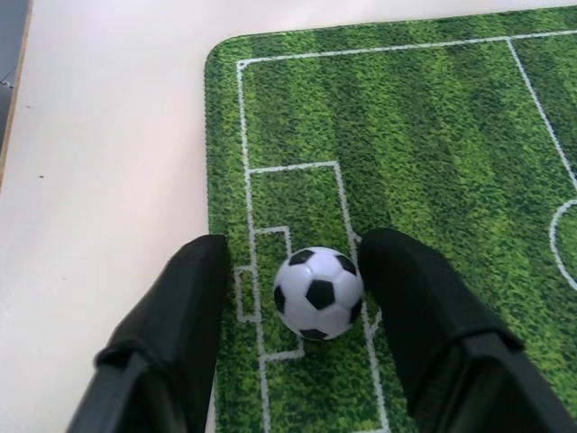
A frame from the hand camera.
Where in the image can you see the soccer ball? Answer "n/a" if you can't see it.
(319, 291)
